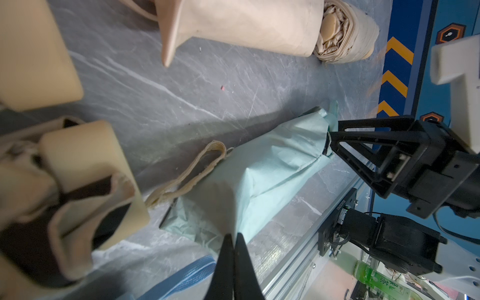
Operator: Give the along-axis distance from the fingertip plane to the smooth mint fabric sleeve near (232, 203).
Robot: 13 millimeters
